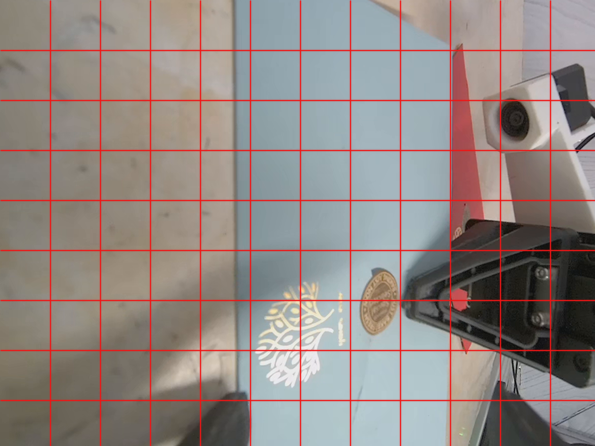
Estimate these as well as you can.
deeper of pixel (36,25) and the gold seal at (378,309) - The gold seal at (378,309)
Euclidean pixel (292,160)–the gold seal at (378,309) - 6.8cm
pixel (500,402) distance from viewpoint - 8.1cm
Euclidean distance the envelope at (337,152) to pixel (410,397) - 11.2cm
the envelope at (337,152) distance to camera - 11.5cm
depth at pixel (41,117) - 6.3cm
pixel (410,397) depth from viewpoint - 15.3cm
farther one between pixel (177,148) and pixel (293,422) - Pixel (293,422)
